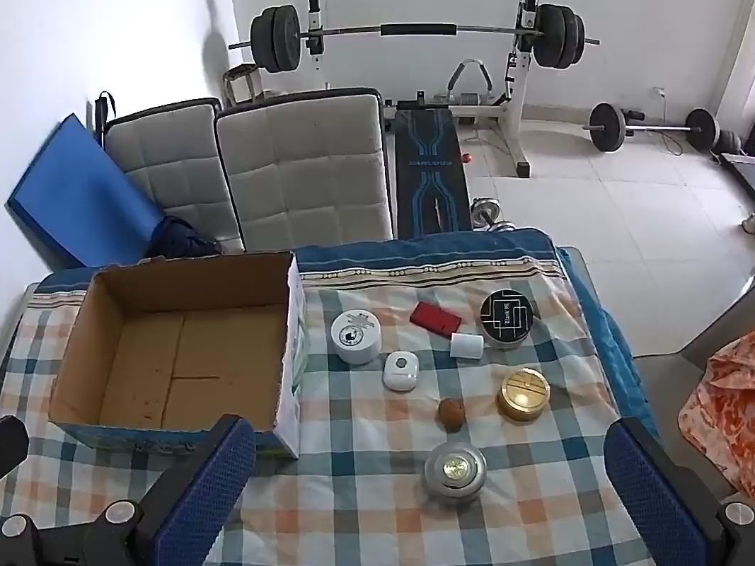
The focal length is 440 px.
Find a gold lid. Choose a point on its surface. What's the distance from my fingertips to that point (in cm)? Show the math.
Where the fingertips would meet: pixel (430, 416), depth ≈ 12.9 cm
Gold lid: pixel (523, 395), depth ≈ 53.4 cm
Ahead = object depth − fingertip depth = 53.4 − 12.9 = 40.5 cm
Right of the fingertips ≈ 12.1 cm
Down from the fingertips ≈ 8.8 cm
Straight-line distance = √(ahead² + right² + down²) = √(40.5² + 12.1² + 8.8²) = 43.2 cm
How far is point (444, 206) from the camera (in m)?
1.71
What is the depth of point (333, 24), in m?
1.85
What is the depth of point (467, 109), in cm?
221.9
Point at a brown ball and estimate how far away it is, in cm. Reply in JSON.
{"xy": [453, 414], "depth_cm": 52.4}
